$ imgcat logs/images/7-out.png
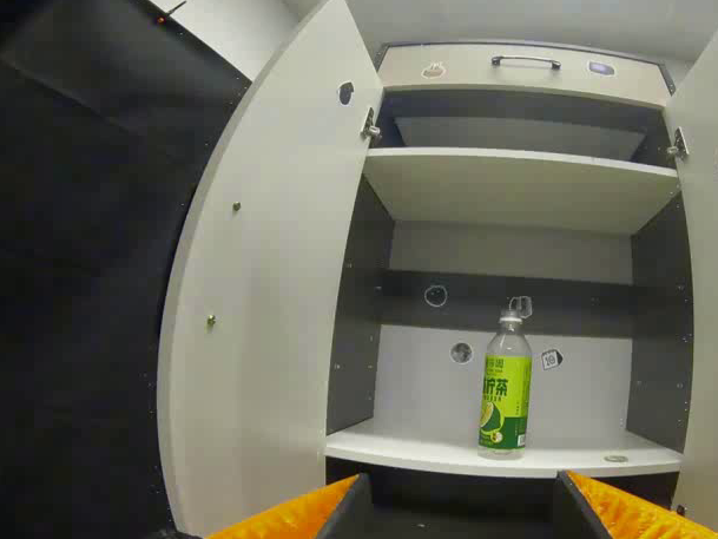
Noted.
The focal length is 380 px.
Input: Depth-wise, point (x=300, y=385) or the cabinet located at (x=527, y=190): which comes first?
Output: point (x=300, y=385)
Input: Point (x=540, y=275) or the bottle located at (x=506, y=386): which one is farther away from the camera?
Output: point (x=540, y=275)
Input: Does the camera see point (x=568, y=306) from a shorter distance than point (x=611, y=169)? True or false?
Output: false
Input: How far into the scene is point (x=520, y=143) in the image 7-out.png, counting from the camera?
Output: 636 mm
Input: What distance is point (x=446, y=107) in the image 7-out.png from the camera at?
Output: 584 mm
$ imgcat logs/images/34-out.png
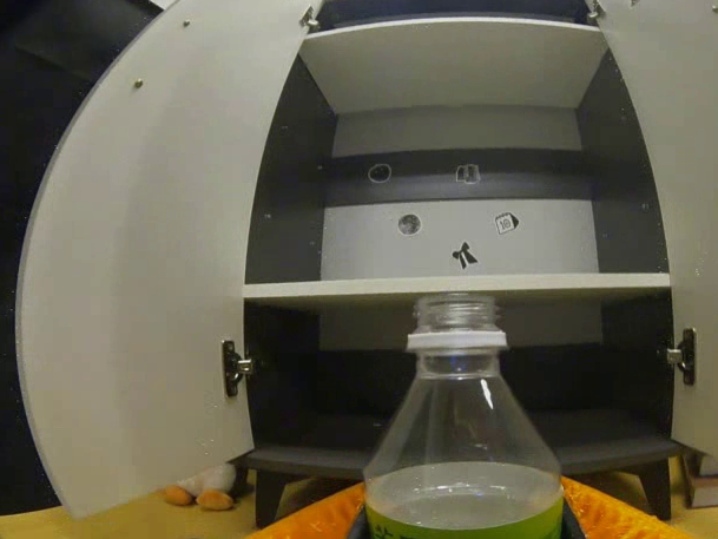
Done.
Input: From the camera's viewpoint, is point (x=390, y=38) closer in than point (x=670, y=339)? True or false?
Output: false
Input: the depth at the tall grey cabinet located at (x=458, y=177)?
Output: 628 mm
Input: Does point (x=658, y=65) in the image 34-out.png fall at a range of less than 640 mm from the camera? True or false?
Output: true
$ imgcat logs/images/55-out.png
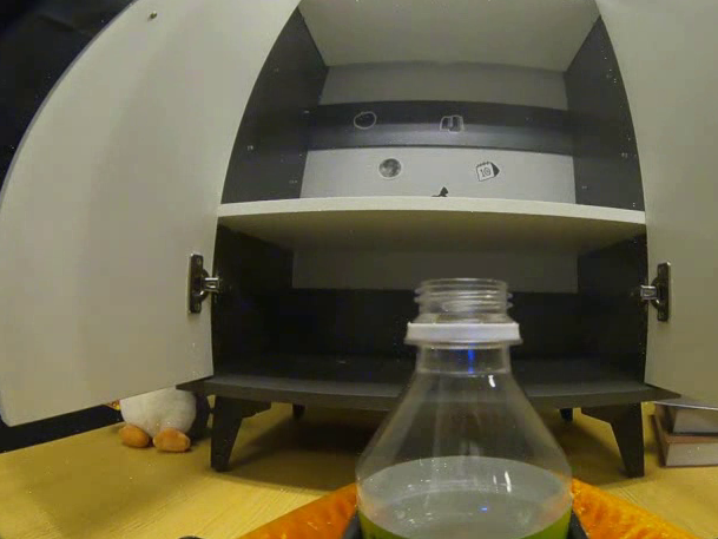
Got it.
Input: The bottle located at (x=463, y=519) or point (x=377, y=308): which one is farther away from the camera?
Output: point (x=377, y=308)
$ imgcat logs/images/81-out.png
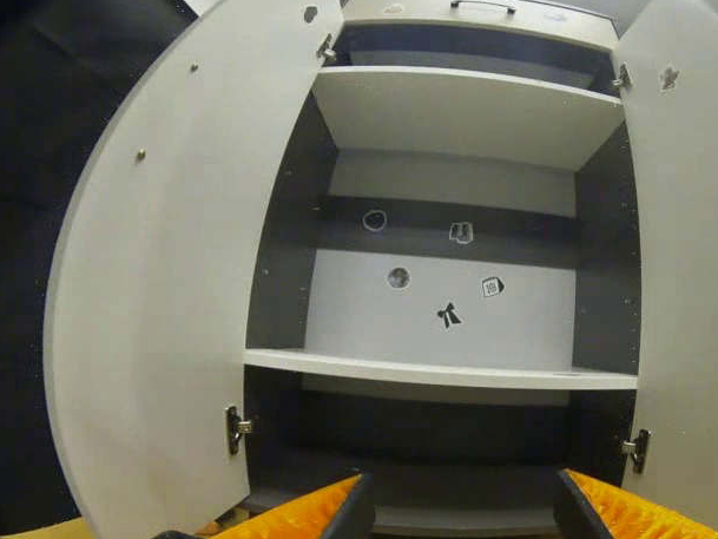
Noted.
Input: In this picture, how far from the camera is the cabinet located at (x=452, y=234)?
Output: 650 mm
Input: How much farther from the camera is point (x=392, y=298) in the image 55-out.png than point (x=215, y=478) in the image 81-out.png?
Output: 285 mm
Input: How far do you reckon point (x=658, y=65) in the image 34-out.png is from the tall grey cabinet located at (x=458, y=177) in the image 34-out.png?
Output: 400 mm
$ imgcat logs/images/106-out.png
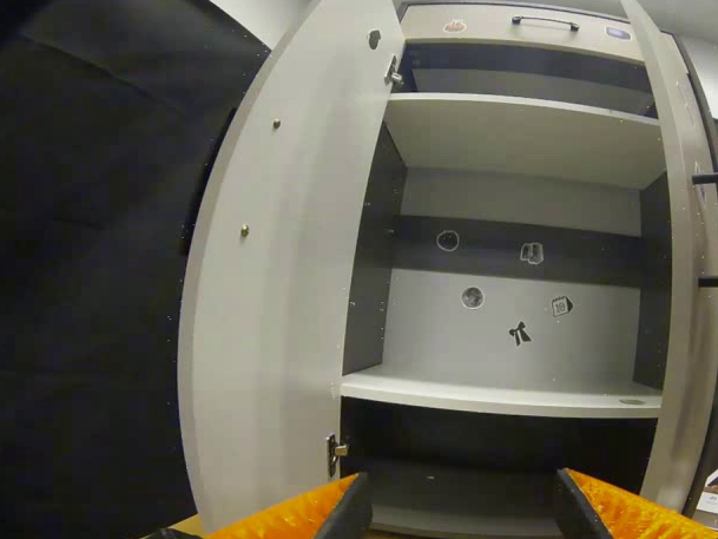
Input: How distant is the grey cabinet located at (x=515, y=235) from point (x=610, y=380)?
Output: 360 mm
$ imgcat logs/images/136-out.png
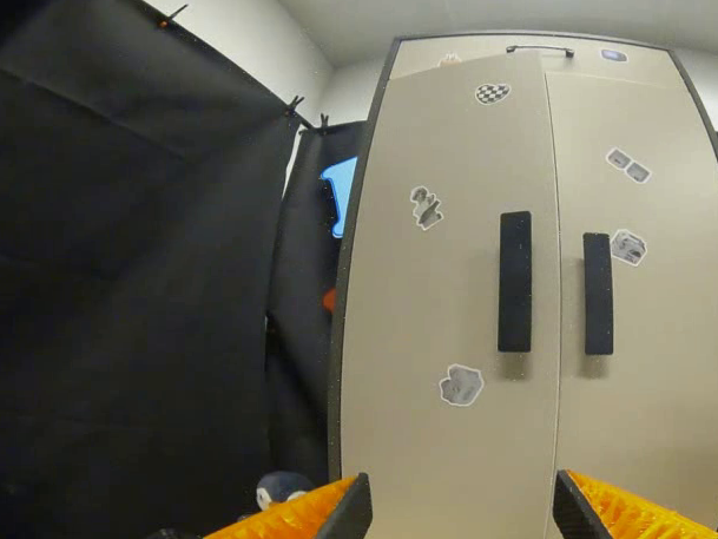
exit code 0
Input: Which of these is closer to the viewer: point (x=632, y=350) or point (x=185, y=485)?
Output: point (x=632, y=350)
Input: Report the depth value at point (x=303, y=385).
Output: 1086 mm
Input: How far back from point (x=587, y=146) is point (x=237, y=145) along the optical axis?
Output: 675 mm
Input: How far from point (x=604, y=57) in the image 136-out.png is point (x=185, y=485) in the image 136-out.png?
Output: 1335 mm
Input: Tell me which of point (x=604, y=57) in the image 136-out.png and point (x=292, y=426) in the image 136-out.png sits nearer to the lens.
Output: point (x=604, y=57) in the image 136-out.png
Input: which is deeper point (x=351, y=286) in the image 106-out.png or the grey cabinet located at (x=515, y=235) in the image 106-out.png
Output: the grey cabinet located at (x=515, y=235) in the image 106-out.png
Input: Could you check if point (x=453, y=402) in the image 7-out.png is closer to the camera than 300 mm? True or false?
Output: false
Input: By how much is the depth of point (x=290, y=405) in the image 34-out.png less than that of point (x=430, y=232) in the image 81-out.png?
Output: 192 mm
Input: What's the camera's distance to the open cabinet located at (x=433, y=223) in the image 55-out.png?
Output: 397 mm
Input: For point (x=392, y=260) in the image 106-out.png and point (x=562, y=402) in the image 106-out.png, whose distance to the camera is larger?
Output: point (x=392, y=260) in the image 106-out.png
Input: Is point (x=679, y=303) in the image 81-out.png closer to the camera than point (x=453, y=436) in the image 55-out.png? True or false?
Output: false
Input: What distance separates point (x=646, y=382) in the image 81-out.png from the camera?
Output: 302 mm
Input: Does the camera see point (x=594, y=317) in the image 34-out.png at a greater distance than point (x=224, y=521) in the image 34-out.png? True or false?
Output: true
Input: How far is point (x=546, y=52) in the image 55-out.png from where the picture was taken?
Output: 536 mm
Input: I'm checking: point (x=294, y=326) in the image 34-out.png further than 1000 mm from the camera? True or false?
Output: false
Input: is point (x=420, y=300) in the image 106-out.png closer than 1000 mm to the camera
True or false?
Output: true
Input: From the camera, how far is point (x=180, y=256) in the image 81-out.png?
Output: 283 mm
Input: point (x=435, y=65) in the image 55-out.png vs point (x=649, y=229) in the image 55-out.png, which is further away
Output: point (x=435, y=65) in the image 55-out.png
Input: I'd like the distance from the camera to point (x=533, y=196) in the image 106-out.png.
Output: 644 mm
